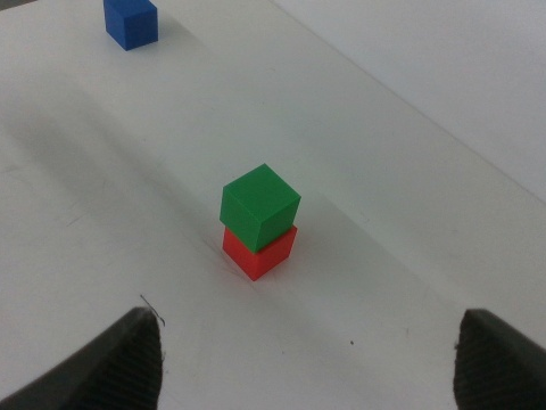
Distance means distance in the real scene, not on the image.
The segment joining the spot at pixel [290, 210] and the spot at pixel [185, 372] has a length of 168 mm.
The spot at pixel [503, 191] is at a depth of 654 mm.
The z-distance from the camera to the spot at pixel [464, 279] is 557 mm.
The spot at pixel [465, 378] has a depth from the camera of 113 mm.
